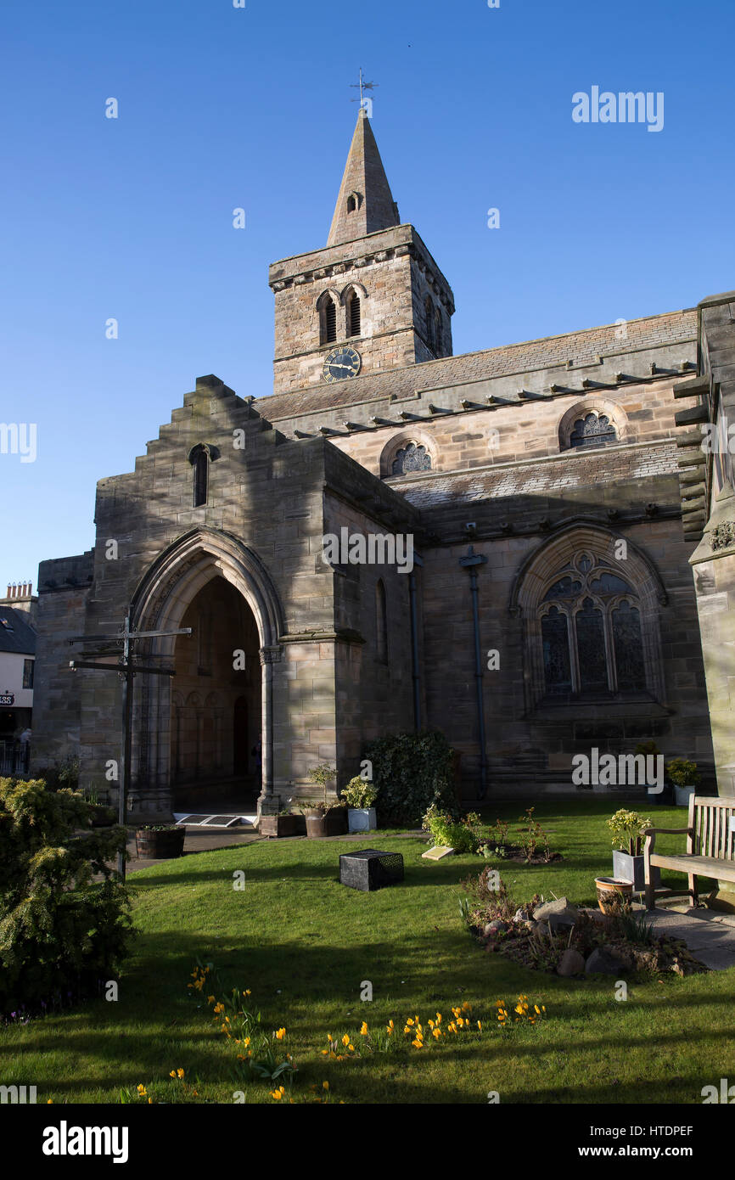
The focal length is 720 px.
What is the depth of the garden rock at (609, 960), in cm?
557.8
